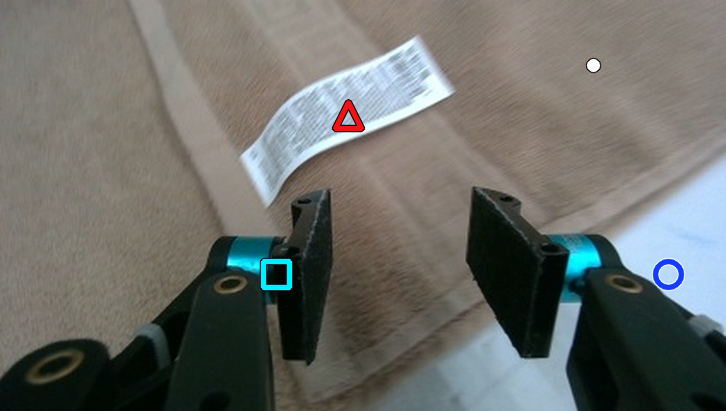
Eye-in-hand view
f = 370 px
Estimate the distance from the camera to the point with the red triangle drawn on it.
16.4 centimetres
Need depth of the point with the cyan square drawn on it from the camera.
7.4 centimetres
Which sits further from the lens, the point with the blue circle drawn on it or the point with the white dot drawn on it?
the point with the white dot drawn on it
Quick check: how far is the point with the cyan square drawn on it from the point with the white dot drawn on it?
17.2 centimetres
